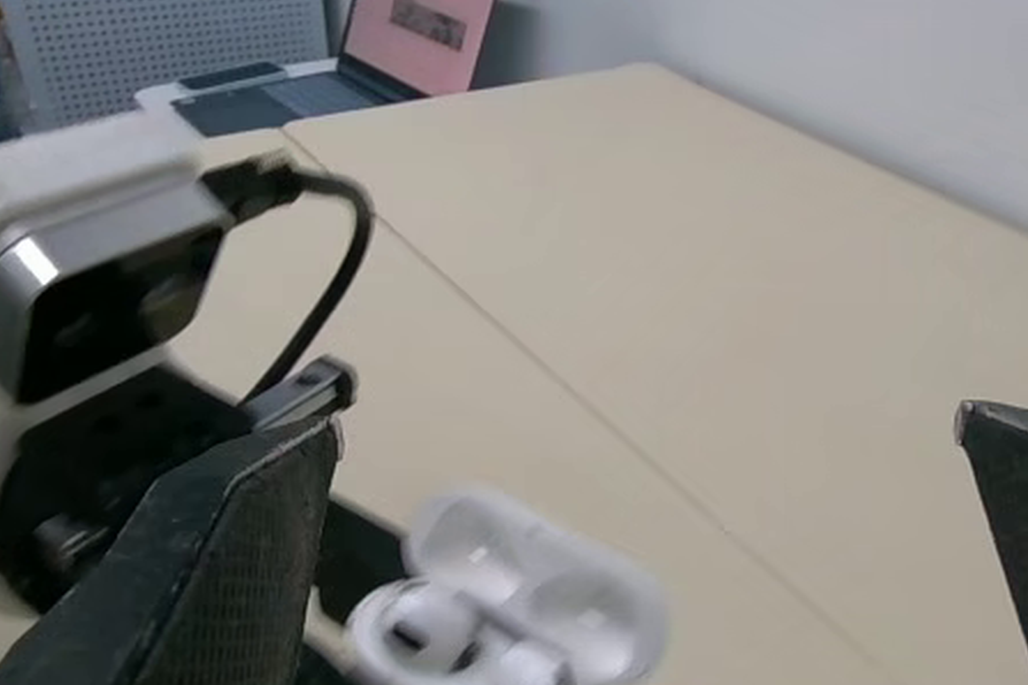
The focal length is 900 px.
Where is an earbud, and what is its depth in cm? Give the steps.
Position in the image: (431, 624)
Edges: (389, 607), (477, 651)
Span in the image = √((477 - 389)² + (651 - 607)²) = 98 px
Actual span ≈ 2.0 cm
Distance from the camera = focal length · actual span / span in the image = 900 · 2.0 / 98 = 18.4 cm
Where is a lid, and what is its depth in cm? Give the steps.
Position in the image: (555, 582)
Edges: (514, 624), (571, 533)
Span in the image = √((571 - 514)² + (624 - 533)²) = 107 px
Actual span ≈ 2.2 cm
Distance from the camera = focal length · actual span / span in the image = 900 · 2.2 / 107 = 18.5 cm
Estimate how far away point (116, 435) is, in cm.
18.3
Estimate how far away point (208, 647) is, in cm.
6.7
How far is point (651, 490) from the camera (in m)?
0.39
